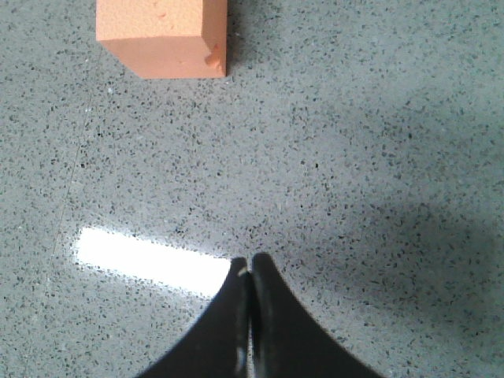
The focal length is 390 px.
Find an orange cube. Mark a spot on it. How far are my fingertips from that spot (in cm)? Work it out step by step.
Where the fingertips would meet: at (259, 286), depth ≈ 11.7 cm
Orange cube: at (161, 38), depth ≈ 20.8 cm
Ahead = object depth − fingertip depth = 20.8 − 11.7 = 9.1 cm
Right of the fingertips ≈ -5.0 cm
Down from the fingertips ≈ -10.7 cm
Straight-line distance = √(ahead² + right² + down²) = √(9.1² + (-5.0)² + (-10.7)²) = 14.9 cm
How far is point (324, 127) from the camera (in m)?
0.251
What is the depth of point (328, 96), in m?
0.252
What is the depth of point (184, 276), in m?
0.255
